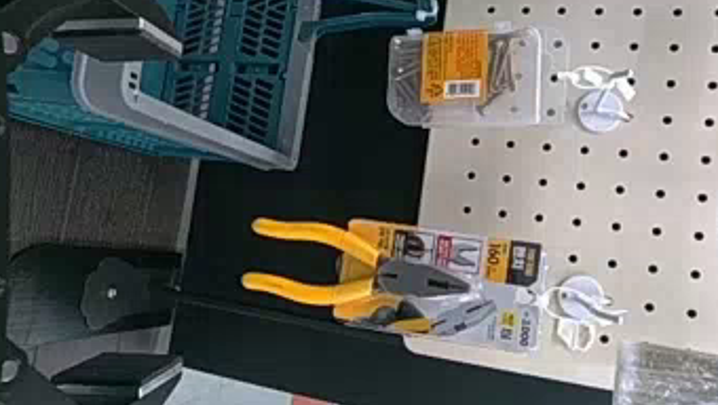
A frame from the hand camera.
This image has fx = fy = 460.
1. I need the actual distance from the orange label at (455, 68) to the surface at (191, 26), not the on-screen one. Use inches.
Measured point to point, the orange label at (455, 68) and the surface at (191, 26) are 9.6 in apart.
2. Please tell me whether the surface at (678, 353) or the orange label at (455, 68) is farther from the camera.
Of the two, the surface at (678, 353) and the orange label at (455, 68), the farther is the orange label at (455, 68).
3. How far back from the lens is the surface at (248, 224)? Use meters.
The camera is separated from the surface at (248, 224) by 0.459 m.
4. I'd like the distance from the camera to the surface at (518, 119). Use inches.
The estimated depth of the surface at (518, 119) from the camera is 13.6 in.
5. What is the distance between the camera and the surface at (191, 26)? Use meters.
Measured from the camera, the surface at (191, 26) is 0.429 m away.
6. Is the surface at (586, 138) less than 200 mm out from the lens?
No.
